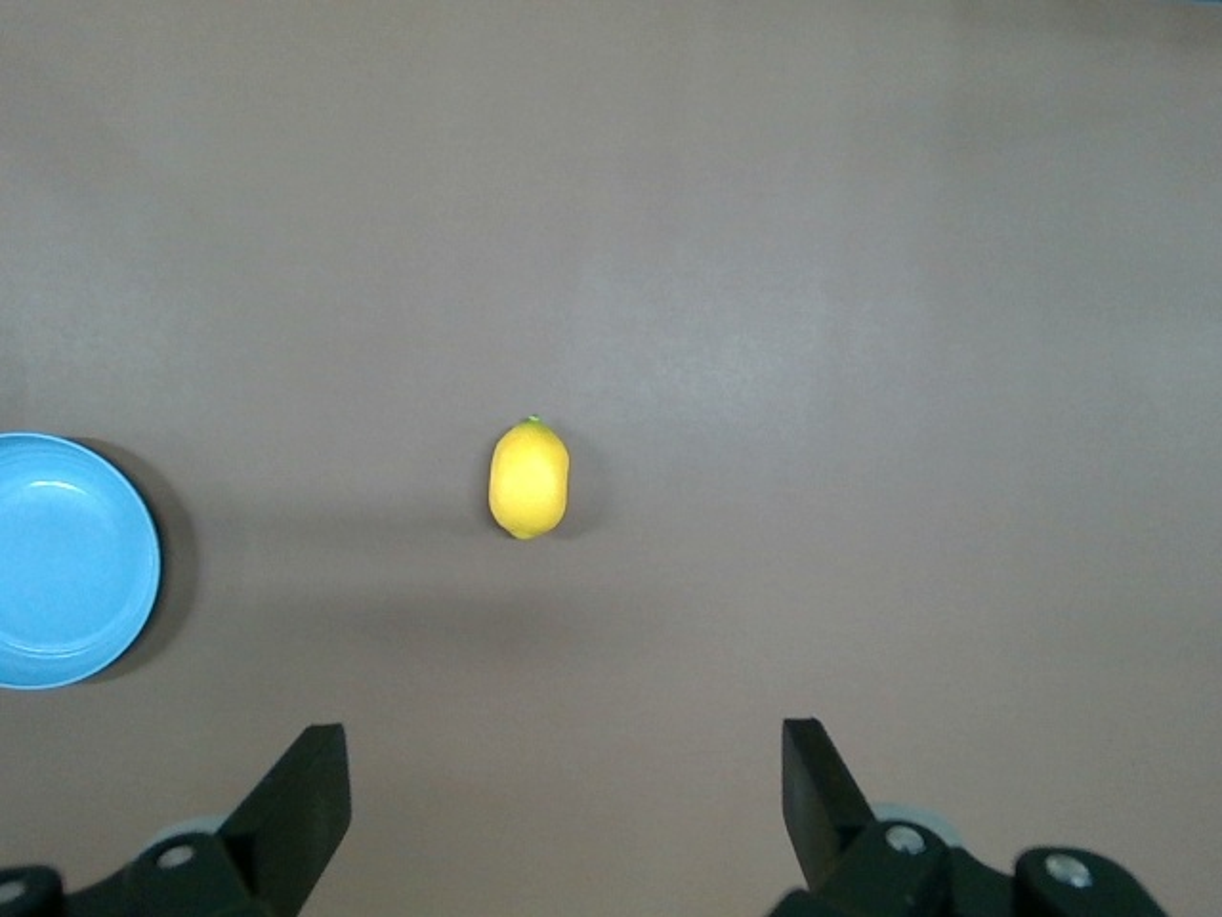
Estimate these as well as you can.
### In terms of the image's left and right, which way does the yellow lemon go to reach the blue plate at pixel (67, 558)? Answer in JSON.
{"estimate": "left"}

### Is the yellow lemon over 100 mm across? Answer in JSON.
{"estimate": false}

